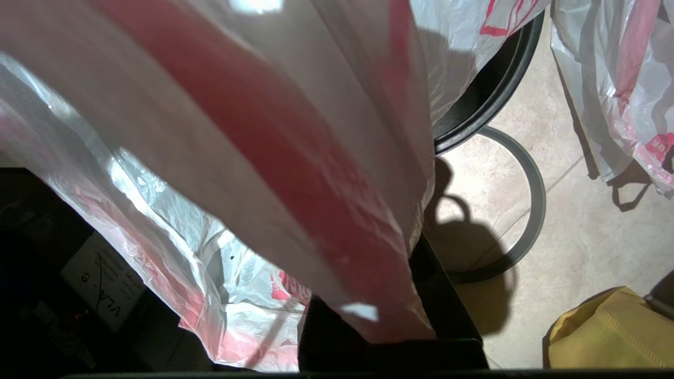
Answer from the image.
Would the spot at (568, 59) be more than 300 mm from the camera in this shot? yep
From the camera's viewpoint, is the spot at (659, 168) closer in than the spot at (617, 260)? yep
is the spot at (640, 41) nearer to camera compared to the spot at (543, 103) yep
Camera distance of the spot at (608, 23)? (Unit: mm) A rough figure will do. 402 mm
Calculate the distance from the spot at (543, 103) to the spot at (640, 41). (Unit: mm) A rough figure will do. 147 mm
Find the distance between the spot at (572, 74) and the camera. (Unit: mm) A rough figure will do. 472 mm
